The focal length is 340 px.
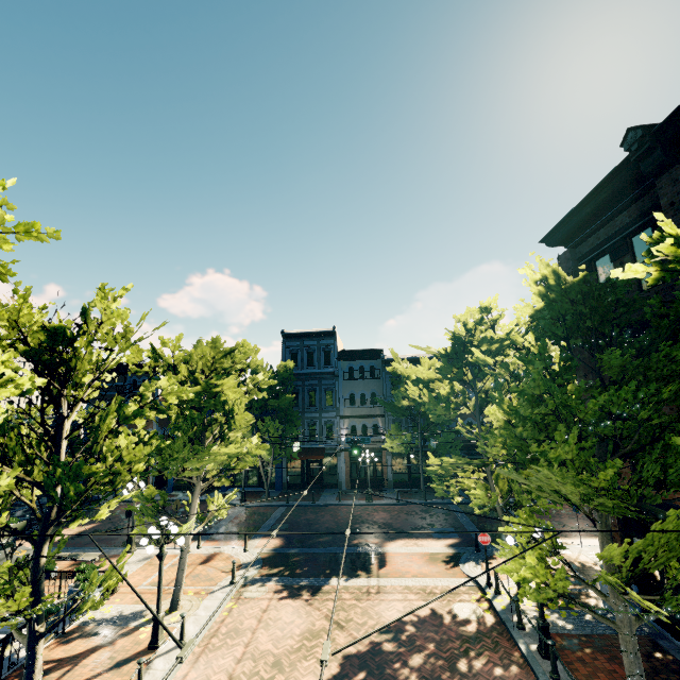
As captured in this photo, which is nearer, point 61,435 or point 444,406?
point 61,435

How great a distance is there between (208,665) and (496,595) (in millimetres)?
9998

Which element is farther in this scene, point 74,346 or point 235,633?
point 235,633

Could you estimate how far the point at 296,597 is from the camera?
13.2 metres

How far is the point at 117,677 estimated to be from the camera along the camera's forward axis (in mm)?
9414

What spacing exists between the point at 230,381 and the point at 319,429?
1987 centimetres

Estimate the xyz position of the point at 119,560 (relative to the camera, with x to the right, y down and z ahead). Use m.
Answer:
(-5.11, 5.11, 7.89)

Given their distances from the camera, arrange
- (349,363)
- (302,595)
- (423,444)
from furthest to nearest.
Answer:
(349,363), (423,444), (302,595)

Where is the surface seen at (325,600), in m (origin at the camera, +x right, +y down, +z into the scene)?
(-0.55, 9.92, 12.93)

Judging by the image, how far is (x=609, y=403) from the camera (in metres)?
7.00

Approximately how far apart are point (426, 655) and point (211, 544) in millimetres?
13174

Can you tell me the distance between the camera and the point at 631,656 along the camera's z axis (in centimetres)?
713

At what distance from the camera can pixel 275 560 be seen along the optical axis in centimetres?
1648

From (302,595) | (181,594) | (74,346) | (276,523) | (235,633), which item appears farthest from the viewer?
(276,523)

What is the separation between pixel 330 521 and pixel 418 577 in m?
8.58

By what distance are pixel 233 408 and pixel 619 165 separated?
47.0 feet

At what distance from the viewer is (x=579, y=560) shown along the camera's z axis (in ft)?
49.6

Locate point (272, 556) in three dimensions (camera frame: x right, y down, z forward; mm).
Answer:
(-3367, 10791, 16969)

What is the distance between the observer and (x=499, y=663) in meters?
9.53

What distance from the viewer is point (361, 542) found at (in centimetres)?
1830

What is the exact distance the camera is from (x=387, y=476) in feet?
96.5

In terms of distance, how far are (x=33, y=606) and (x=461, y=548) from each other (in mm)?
16624

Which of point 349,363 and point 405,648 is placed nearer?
point 405,648
